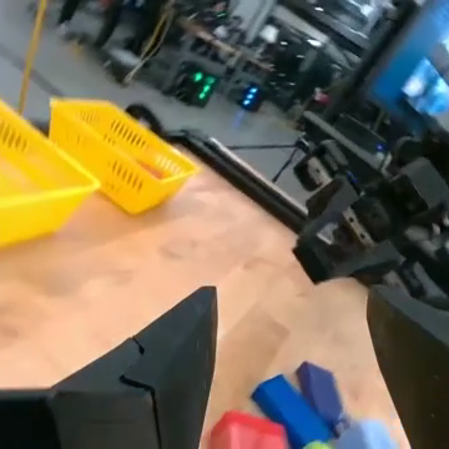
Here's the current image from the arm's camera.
Q: What is the projected distance from the fingertips to the blue block at 316,378 along the approach direction in inches? Answer in a sentence.
A: The forward offset of the blue block at 316,378 from the gripper's fingertips along the gripper's axis is 7.9 inches.
Q: Is the blue block at 316,378 to your left, gripper-wise? Return a boolean.
A: false
